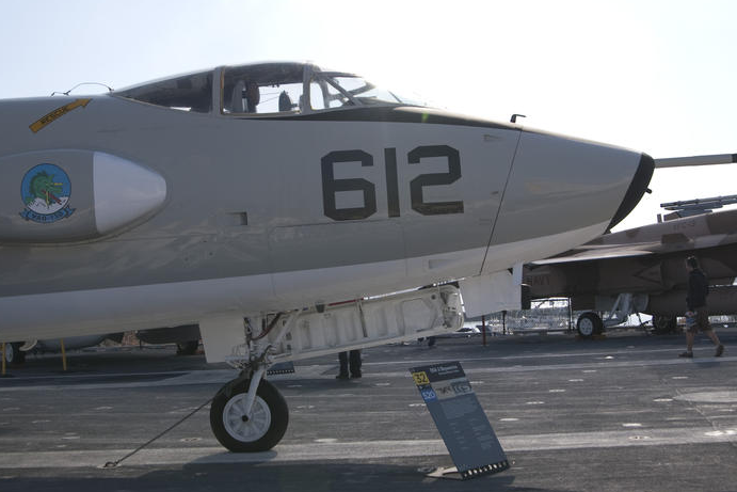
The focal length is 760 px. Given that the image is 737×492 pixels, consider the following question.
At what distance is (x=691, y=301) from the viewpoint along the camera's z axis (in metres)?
14.9

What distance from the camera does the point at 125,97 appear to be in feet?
23.0

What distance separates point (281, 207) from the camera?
6.34 metres

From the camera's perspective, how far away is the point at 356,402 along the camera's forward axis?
1118 cm

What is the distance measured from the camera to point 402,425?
8.85 m

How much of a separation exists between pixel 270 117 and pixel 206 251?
128 centimetres

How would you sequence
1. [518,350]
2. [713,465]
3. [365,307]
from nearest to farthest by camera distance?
1. [713,465]
2. [365,307]
3. [518,350]

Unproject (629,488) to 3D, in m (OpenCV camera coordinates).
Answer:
(1.81, 1.68, 5.29)

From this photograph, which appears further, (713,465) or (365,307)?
(365,307)

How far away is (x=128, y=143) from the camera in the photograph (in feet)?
21.8

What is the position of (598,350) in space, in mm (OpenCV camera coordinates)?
(5859, 2657, 19396)

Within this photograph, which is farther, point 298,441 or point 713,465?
point 298,441

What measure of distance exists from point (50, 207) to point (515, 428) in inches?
203

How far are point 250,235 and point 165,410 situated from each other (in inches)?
237

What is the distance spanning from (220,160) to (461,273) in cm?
227

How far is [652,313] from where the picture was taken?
84.7ft

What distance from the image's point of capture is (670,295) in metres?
25.4

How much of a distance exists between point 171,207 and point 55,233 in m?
0.94

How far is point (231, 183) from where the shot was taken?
21.1 feet

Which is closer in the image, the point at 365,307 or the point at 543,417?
the point at 365,307

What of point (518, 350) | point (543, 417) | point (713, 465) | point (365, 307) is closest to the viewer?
point (713, 465)

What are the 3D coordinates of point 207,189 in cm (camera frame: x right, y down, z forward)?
(-136, -48, 642)

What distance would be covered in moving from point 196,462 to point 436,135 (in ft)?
12.4
